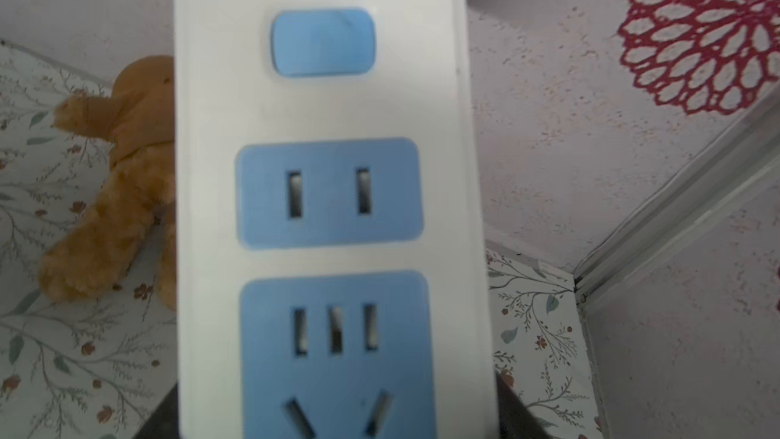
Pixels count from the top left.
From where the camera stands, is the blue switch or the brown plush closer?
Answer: the blue switch
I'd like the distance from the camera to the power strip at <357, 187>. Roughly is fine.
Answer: 0.08 m
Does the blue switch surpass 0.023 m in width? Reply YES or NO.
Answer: NO
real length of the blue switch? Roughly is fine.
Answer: 0.02 m
